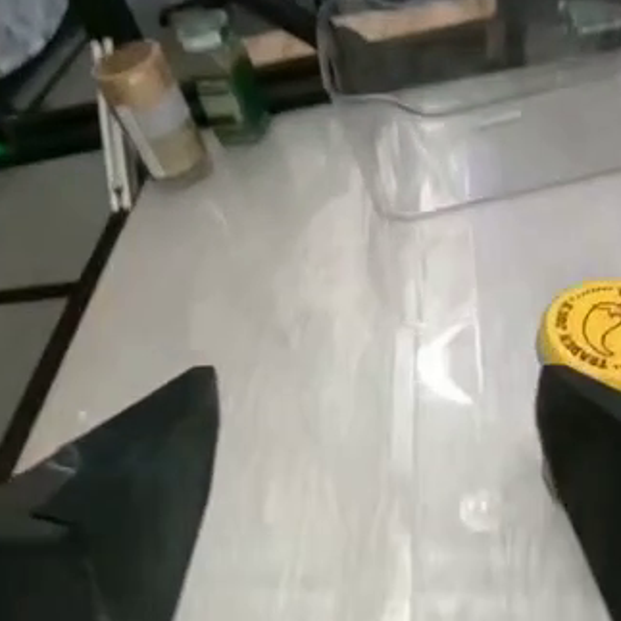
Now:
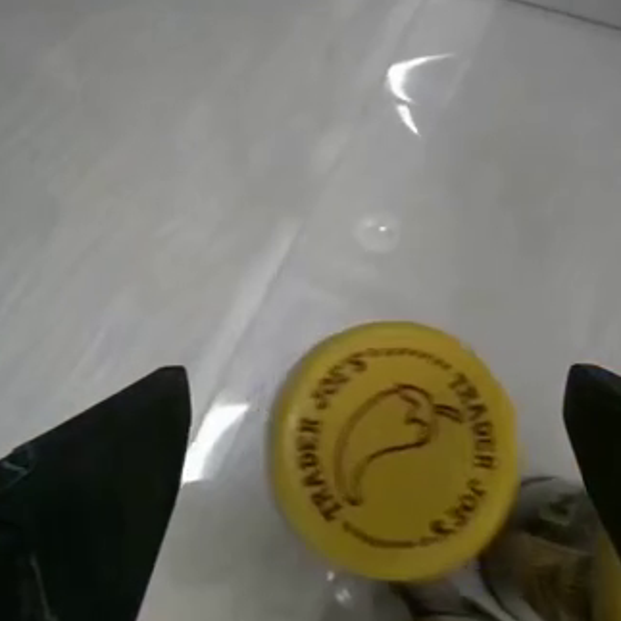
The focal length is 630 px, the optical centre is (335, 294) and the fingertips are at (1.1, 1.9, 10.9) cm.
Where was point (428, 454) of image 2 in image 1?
out of view
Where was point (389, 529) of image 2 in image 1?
out of view
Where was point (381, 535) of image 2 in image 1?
out of view
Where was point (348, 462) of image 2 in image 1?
[595, 341]
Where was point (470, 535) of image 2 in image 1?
out of view
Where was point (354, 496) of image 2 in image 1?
[609, 353]
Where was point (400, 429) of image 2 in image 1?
[610, 320]
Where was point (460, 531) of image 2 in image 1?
out of view
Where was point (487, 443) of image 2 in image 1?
out of view
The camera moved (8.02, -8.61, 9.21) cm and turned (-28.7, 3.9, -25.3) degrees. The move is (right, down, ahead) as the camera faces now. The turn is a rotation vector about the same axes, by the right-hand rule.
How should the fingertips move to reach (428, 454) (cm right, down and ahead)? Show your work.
Same point in image 1: out of view, so can't triangulate
Depth ≈ 11.9 cm
Right of the camera = (x - centre x) * depth / focal length = (428 - 335) * 11.9 / 630 = 1.8 cm
Down from the camera = (y - centre y) * depth / focal length = (454 - 294) * 11.9 / 630 = 3.0 cm
From the fingertips = (right, down, depth) - fingertips = (1.8, 3.0, 11.9) - (1.1, 1.9, 10.9) = (0.7, 1.1, 1.0) cm
Would the fingertips close on that exact spot? maybe
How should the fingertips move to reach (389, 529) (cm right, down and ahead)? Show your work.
Same point in image 1: out of view, so can't triangulate
Depth ≈ 11.5 cm
Right of the camera = (x - centre x) * depth / focal length = (389 - 335) * 11.5 / 630 = 1.0 cm
Down from the camera = (y - centre y) * depth / focal length = (529 - 294) * 11.5 / 630 = 4.3 cm
From the fingertips = (right, down, depth) - fingertips = (1.0, 4.3, 11.5) - (1.1, 1.9, 10.9) = (-0.1, 2.4, 0.6) cm
Would the fingertips close on that exact spot? no
